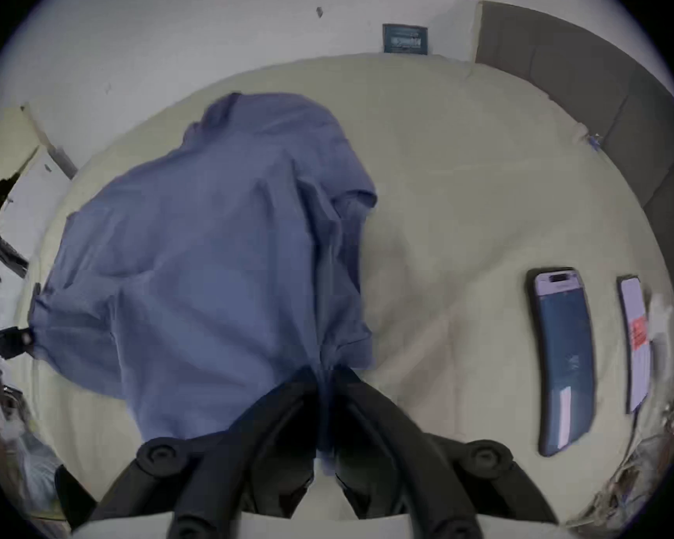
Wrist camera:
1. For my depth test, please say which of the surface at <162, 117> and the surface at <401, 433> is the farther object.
The surface at <162, 117>, it's more distant.
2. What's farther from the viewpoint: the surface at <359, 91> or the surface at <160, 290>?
It would be the surface at <359, 91>.
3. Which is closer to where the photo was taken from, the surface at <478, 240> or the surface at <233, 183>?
The surface at <478, 240>, I think.
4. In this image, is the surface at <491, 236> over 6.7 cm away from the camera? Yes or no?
Yes
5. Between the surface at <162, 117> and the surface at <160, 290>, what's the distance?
The distance is about 85.1 cm.
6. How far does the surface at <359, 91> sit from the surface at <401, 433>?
42.4 cm or so.
